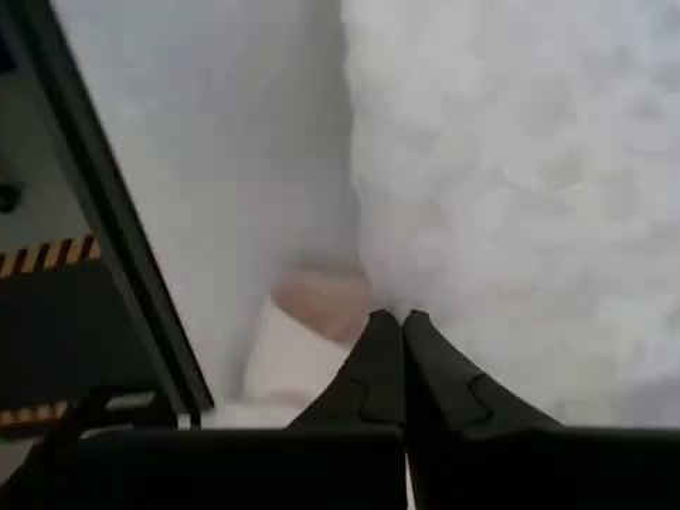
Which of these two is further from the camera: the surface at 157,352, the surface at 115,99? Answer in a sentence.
The surface at 157,352 is the farther one.

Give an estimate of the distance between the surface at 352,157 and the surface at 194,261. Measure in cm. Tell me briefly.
About 7.4 centimeters apart.

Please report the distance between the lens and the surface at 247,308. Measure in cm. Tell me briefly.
Somewhere near 18.4 centimeters.

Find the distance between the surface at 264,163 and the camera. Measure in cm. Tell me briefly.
16.0 centimeters from the camera.

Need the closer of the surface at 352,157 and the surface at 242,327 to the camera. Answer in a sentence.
The nearer one is the surface at 352,157.

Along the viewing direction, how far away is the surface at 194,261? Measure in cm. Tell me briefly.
Around 17.8 centimeters.

